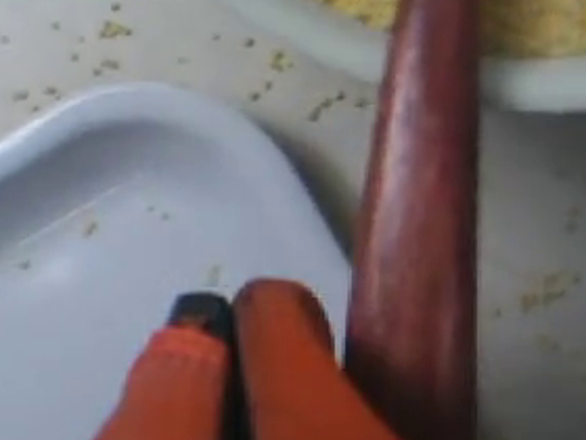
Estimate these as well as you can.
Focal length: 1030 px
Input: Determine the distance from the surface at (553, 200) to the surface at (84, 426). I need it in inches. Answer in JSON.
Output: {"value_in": 3.4}
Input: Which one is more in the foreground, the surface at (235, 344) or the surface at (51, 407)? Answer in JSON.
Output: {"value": "surface at (235, 344)"}
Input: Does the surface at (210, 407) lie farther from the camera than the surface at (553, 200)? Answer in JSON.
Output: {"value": false}
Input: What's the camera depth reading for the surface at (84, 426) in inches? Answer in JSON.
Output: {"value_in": 7.0}
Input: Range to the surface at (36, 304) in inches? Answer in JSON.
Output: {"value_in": 7.1}
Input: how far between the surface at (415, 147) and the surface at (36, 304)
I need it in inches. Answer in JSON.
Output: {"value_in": 3.6}
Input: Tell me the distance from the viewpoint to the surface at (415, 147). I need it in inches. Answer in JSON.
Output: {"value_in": 4.4}
